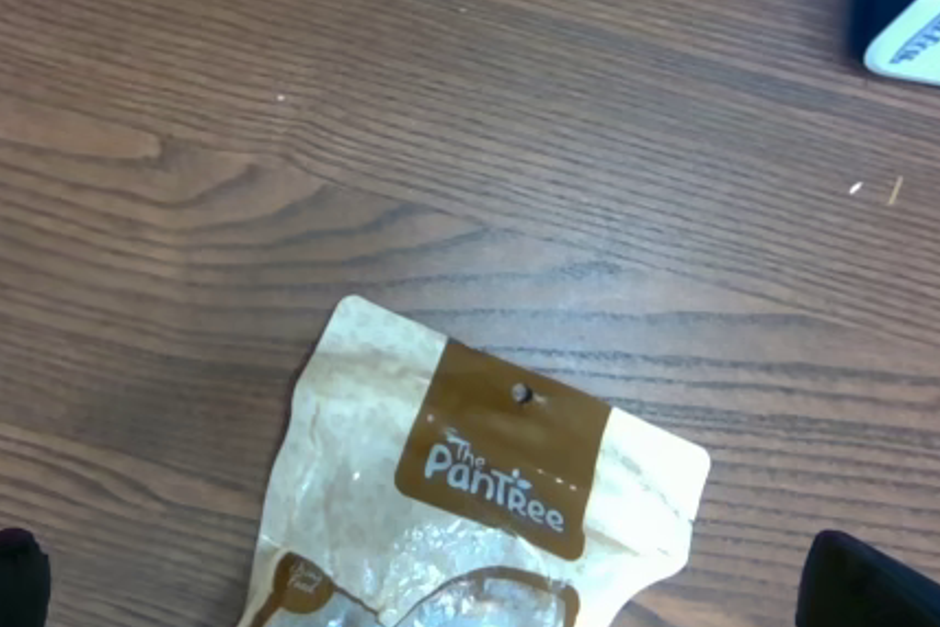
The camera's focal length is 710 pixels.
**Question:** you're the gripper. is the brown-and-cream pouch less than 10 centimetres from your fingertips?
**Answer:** no

